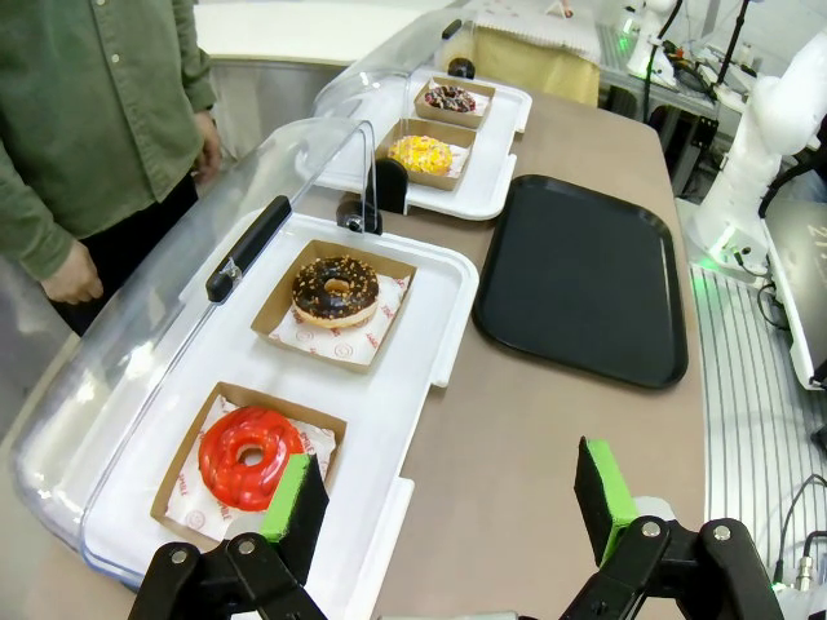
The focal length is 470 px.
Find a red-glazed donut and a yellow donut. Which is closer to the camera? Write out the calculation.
Red-glazed donut: at (239, 485), depth ≈ 33.9 cm
Yellow donut: at (420, 154), depth ≈ 65.6 cm
Comparison: 33.9 < 65.6
Closer to the camera: red-glazed donut
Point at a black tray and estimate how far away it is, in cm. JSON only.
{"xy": [582, 291], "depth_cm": 55.8}
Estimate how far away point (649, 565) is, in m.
0.075
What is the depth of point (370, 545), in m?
0.335
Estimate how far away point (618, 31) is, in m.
1.592
